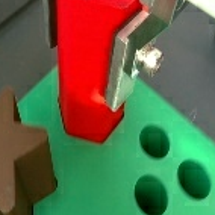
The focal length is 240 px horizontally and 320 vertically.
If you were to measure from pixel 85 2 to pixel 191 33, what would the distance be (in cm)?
23.8

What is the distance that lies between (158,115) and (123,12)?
0.306ft

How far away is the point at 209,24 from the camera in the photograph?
0.327m

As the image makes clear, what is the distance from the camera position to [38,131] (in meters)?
0.117

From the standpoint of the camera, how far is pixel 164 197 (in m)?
0.168

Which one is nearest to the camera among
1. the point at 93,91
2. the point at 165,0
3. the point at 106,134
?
the point at 165,0

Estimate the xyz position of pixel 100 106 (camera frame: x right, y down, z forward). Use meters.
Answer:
(-0.005, 0.000, 0.155)

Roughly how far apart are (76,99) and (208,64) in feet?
0.651

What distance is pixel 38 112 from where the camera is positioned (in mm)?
182

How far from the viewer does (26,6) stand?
0.315 m

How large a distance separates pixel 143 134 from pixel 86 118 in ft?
0.165

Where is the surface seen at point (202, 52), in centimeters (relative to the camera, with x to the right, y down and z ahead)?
(11.1, -4.9, 30.3)

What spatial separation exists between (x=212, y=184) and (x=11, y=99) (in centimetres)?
13.7

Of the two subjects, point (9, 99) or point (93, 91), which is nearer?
point (9, 99)

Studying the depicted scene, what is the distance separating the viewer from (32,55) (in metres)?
0.278

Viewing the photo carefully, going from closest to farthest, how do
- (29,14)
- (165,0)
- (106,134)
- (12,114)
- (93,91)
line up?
1. (165,0)
2. (12,114)
3. (93,91)
4. (106,134)
5. (29,14)

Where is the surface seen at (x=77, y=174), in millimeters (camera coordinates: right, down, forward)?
(-21, 35, 163)

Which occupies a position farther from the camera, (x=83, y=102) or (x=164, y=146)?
(x=164, y=146)

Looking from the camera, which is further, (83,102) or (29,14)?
(29,14)

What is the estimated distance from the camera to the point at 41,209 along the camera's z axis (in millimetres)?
149

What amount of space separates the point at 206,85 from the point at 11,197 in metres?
0.237

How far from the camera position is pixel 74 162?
167 mm

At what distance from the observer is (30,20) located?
0.307 metres
